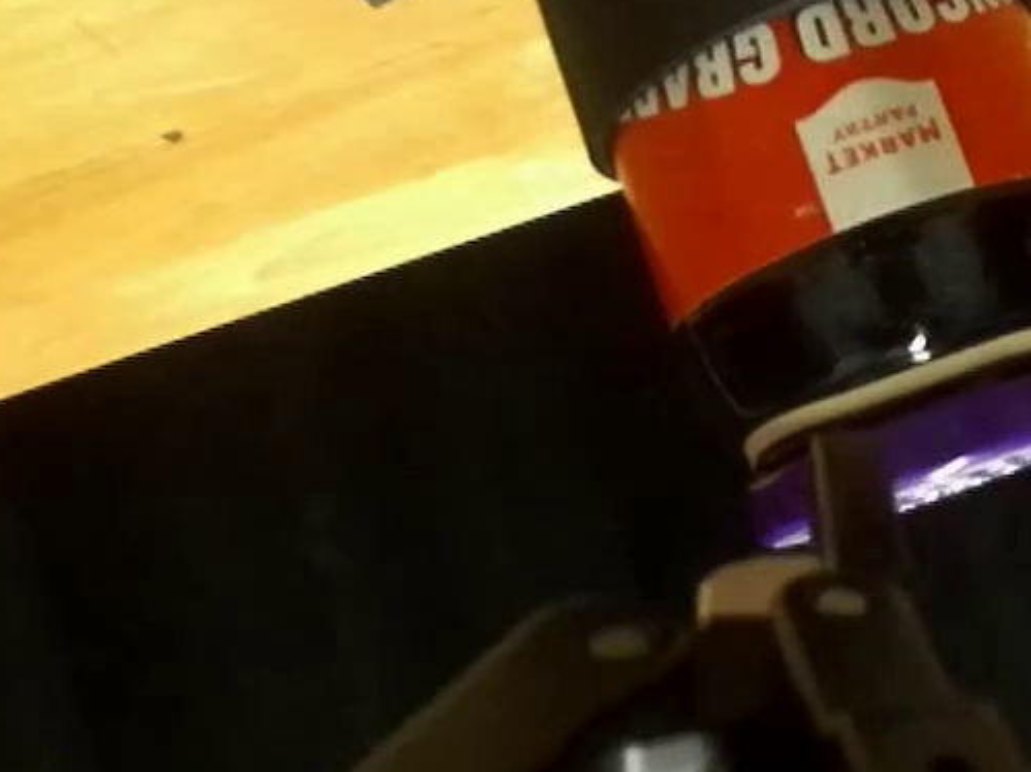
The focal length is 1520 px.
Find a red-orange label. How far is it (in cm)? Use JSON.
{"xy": [866, 106], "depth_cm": 20.7}
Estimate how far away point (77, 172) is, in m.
0.348
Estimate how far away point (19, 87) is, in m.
0.303
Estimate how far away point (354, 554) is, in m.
0.858
